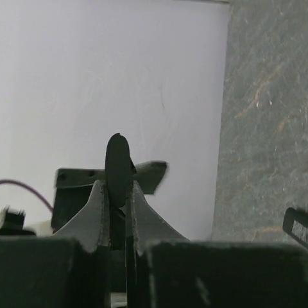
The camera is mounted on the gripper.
Need to know the nearer one: point (276, 135) or point (207, 230).

Point (276, 135)

Need to know the nearer one: point (256, 164) or point (305, 217).

Point (305, 217)

What distance is point (190, 210) from the camera at in m?

0.822 m

Need depth of point (80, 46) from the camera. (Unit: m)

0.759 m

Please determine how far apart point (305, 217) and point (276, 135) are. (Unit: m)

0.153 m

Tell me the distance between point (190, 210) and point (80, 46). (Unit: m)

0.563 m

0.4 m — is point (29, 133) closer than that to the camera? Yes or no?

No

What's the spatial distance between point (29, 133) and point (207, 230) in m?

0.583 m

